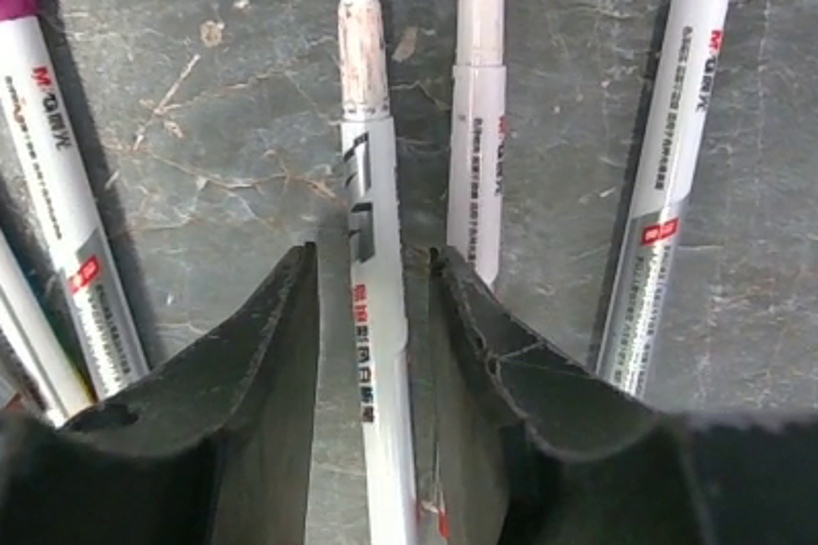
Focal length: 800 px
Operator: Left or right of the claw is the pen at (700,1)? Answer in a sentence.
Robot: From the hand's current position, the pen at (700,1) is to the right.
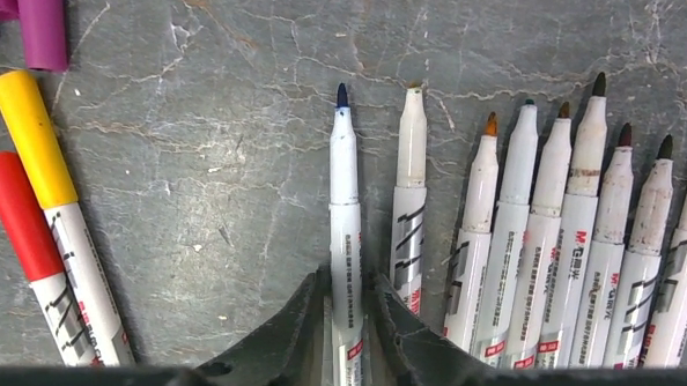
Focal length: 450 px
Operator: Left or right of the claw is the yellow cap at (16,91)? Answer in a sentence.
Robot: From the hand's current position, the yellow cap at (16,91) is to the left.
